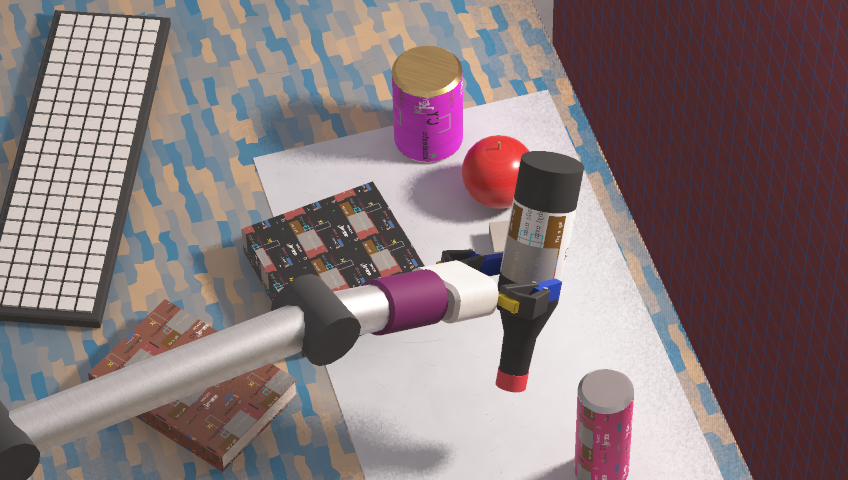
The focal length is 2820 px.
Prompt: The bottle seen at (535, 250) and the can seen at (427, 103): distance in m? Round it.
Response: 0.3 metres

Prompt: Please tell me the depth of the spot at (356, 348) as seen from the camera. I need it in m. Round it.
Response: 2.8 metres

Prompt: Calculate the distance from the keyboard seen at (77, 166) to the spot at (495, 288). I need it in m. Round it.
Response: 0.6 metres

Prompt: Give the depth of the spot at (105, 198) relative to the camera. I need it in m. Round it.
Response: 3.0 metres

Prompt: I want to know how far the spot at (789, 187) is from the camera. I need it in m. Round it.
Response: 3.2 metres

